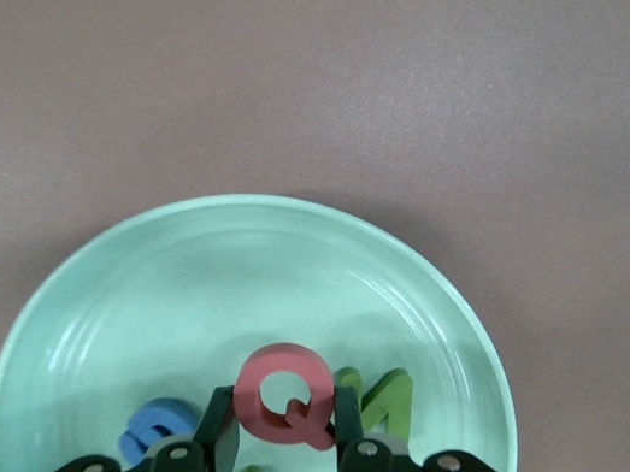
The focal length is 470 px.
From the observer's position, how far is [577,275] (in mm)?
184

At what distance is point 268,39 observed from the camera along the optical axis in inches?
6.99

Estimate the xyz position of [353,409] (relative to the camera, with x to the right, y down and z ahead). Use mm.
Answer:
(12, 52, 139)

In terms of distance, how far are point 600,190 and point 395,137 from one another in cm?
8.2

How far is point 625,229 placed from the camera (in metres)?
0.181

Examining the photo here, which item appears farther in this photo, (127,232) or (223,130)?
(223,130)

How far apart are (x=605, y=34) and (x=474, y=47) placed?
4.9 centimetres

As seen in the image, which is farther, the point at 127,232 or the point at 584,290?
the point at 584,290

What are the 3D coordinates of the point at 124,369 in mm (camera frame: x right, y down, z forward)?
(-79, 55, 191)

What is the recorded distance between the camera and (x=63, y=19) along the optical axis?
178 mm

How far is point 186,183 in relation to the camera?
0.185 meters

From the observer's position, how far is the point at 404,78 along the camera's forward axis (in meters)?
0.178

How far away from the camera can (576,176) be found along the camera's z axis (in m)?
0.180

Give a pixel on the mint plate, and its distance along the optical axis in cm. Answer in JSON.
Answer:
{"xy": [109, 301], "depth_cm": 18.5}

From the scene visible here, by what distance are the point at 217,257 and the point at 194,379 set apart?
0.053 metres

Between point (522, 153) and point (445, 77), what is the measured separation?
4.2cm

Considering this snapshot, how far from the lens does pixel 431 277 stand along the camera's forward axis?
160mm
